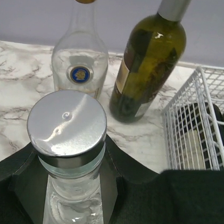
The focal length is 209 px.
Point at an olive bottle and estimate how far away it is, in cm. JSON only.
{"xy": [148, 59], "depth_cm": 26.6}
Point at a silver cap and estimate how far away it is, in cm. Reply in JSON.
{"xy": [67, 122], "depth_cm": 8.4}
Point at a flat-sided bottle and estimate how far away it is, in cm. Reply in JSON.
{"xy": [81, 59], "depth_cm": 28.1}
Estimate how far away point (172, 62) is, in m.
0.27
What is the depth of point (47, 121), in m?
0.08
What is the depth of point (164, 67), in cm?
27.2
